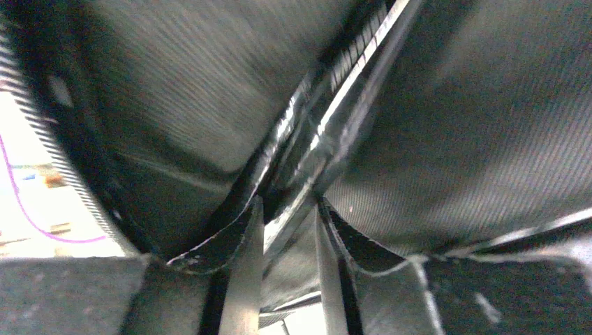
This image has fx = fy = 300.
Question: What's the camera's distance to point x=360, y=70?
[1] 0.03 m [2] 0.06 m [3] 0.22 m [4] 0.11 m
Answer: [4] 0.11 m

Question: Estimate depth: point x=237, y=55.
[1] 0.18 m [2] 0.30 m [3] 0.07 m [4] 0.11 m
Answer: [4] 0.11 m

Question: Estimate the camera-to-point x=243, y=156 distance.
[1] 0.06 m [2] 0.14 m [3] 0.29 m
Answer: [2] 0.14 m

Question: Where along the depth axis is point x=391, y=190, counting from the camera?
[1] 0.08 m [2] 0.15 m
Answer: [2] 0.15 m

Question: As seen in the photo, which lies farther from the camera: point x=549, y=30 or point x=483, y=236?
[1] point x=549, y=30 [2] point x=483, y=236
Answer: [2] point x=483, y=236

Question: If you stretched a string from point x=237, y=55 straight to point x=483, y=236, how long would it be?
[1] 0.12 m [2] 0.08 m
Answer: [1] 0.12 m

